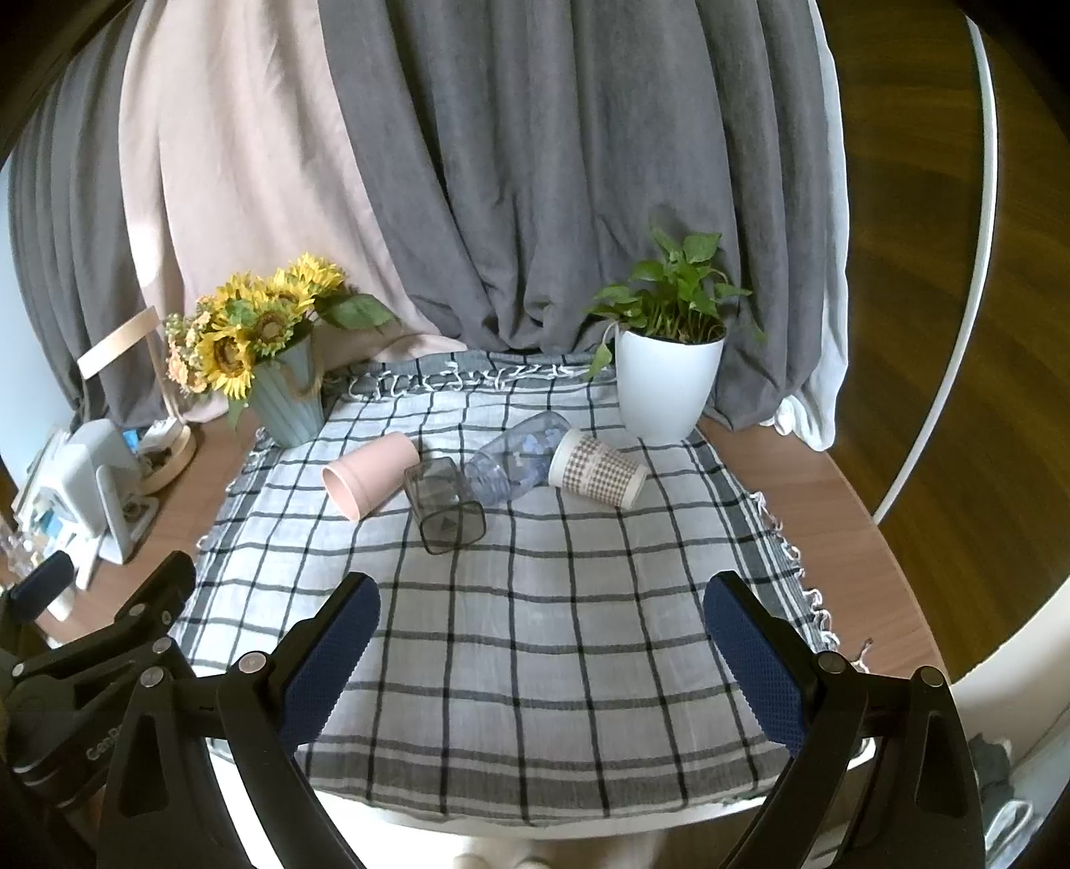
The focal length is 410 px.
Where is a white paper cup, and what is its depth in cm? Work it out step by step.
Pixel: (585, 466)
Endpoints: (555, 452), (638, 493)
Apparent span = sqrt((638 - 555)^2 + (493 - 452)^2) = 93 px
Actual span ≈ 9.7 cm
Depth = focal length * actual span / apparent span = 410 * 9.7 / 93 = 42.8 cm
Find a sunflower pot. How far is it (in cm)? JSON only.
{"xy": [284, 394], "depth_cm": 49.9}
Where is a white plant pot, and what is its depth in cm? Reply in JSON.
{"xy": [663, 378], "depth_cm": 46.5}
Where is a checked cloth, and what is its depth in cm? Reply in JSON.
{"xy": [540, 674], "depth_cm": 30.9}
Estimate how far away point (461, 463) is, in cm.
51.9
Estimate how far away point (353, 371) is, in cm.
65.2
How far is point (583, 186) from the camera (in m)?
0.453
